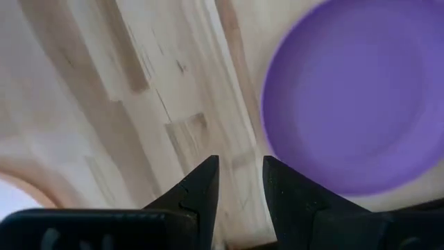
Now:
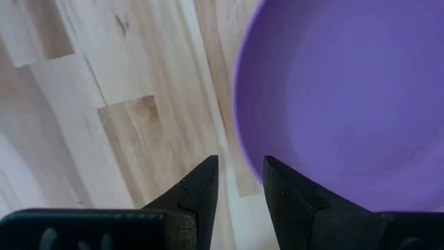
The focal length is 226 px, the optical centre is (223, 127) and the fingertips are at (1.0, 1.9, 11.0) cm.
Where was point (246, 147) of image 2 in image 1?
[272, 144]
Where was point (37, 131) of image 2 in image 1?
[124, 142]
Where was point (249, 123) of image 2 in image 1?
[272, 128]
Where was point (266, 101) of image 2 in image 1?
[283, 111]
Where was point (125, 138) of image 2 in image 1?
[184, 143]
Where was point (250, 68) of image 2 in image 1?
[272, 90]
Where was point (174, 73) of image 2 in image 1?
[217, 96]
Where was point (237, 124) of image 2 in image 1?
[265, 129]
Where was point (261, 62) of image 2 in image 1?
[279, 84]
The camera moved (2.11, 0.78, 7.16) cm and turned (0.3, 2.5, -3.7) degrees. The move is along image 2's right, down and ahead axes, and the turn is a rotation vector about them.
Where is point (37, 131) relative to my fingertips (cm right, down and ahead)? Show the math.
Same point in image 1: (124, 142)
Lens distortion: small
With the camera's turn undone = (124, 142) rotated by (-0.3, -2.5, 3.7) degrees = (111, 137)
Disparity in x = 111 - 37 = 74 px
Pixels from centre = 111 - 223 = -112 px
Depth = (focal length × move right - pixels from centre × move ahead) / disparity = (226 × 2.11 - (-112) × 7.16) / 74 = (476.86 - (-801.92)) / 74 = 1278.78 / 74 = 17.3 cm
Right of the camera ≈ -14.5 cm
Down from the camera ≈ 0.3 cm
From the fingertips = (right, down, depth) - fingertips = (-14.5, 0.3, 17.3) - (1.0, 1.9, 11.0) = (-15.5, -1.6, 6.3) cm
Is that point where the fingertips would close? no
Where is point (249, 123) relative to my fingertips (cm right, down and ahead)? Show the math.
Same point in image 1: (272, 128)
Lens distortion: small
With the camera's turn undone = (272, 128) rotated by (-0.3, -2.5, 3.7) degrees = (262, 132)
Disparity in x = 262 - 249 = 13 px
Pixels from centre = 262 - 223 = 39 px
Depth = (focal length × move right - pixels from centre × move ahead) / disparity = (226 × 2.11 - 39 × 7.16) / 13 = (476.86 - 279.24) / 13 = 197.62 / 13 = 15.2 cm
Right of the camera = (x - centre x) × depth / focal length = (249 - 223) × 15.2 / 226 = 1.7 cm
Down from the camera = (y - centre y) × depth / focal length = (123 - 127) × 15.2 / 226 = -0.3 cm
From the fingertips = (right, down, depth) - fingertips = (1.7, -0.3, 15.2) - (1.0, 1.9, 11.0) = (0.7, -2.2, 4.2) cm
Is that point where the fingertips would close? no
